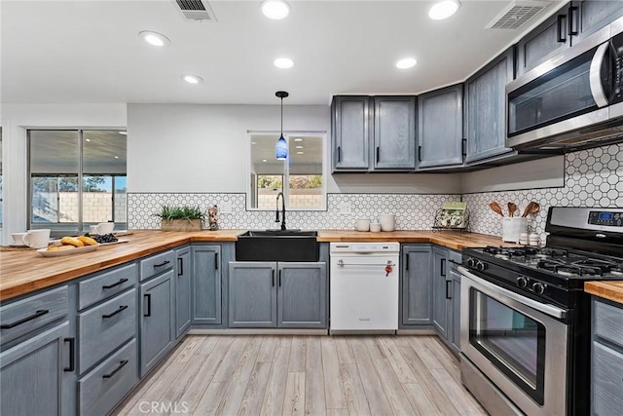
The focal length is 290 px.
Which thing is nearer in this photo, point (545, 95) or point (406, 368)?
point (545, 95)

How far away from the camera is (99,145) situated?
12.0 ft

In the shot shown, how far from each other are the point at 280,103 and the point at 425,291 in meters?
2.50

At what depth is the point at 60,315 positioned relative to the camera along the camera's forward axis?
1.27 m

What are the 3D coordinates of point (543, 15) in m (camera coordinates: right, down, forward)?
(1.39, -1.15, 1.74)

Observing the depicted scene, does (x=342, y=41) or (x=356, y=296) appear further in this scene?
(x=356, y=296)

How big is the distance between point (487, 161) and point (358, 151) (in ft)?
3.82

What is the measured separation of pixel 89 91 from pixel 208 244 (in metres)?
2.07

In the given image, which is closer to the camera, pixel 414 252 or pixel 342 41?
pixel 342 41

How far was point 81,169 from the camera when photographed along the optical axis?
11.8 ft

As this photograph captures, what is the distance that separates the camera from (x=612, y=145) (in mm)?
1713

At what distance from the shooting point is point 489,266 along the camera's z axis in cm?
168

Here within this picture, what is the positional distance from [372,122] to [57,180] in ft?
12.5

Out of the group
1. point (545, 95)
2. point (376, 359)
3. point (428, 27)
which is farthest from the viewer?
point (376, 359)

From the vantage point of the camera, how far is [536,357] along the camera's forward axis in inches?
53.1

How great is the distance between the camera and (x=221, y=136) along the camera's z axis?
338 centimetres

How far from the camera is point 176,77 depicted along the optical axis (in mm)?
2660

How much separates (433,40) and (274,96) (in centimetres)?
164

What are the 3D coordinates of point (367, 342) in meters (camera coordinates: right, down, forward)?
(0.50, 1.20, 2.59)

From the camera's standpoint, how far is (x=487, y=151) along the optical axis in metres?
2.30

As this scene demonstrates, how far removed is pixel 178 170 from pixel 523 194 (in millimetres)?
3459

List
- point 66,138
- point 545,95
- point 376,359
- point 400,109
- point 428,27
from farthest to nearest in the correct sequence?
1. point 66,138
2. point 400,109
3. point 376,359
4. point 428,27
5. point 545,95

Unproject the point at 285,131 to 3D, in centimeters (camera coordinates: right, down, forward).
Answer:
(-30, -90, 340)
